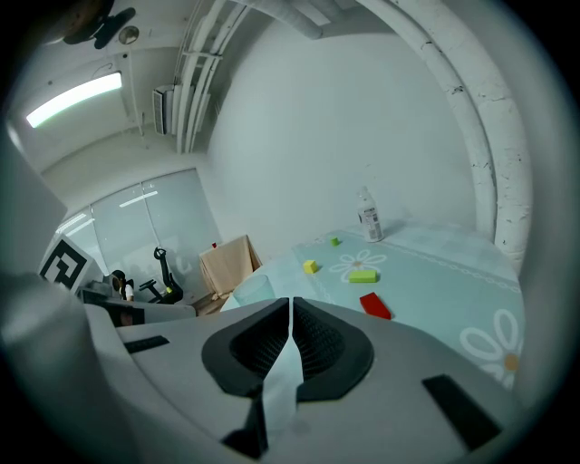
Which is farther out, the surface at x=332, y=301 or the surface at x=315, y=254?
the surface at x=315, y=254

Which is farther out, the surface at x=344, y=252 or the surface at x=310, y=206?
the surface at x=310, y=206

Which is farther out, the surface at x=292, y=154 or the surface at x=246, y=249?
the surface at x=246, y=249

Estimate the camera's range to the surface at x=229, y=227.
93.1 in

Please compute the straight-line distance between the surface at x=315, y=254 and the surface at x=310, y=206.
23.0 in

